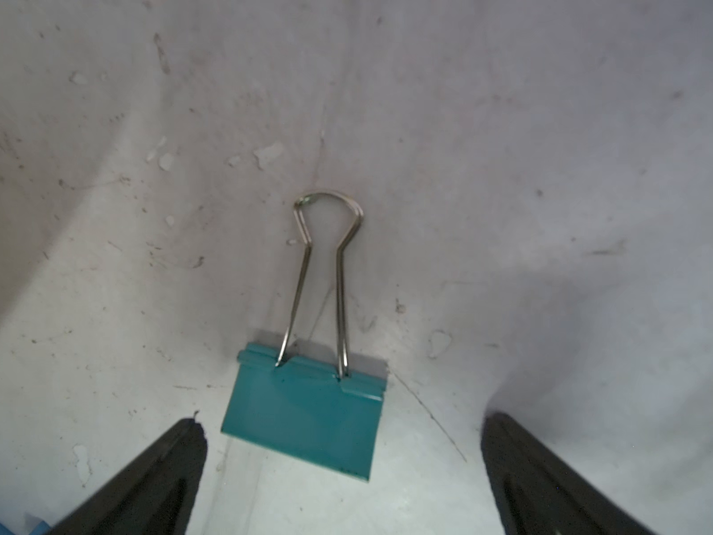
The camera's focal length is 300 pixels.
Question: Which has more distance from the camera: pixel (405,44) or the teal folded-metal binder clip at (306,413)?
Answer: The teal folded-metal binder clip at (306,413)

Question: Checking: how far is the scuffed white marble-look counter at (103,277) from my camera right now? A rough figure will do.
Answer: 11 centimetres

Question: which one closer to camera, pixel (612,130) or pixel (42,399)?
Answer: Pixel (612,130)

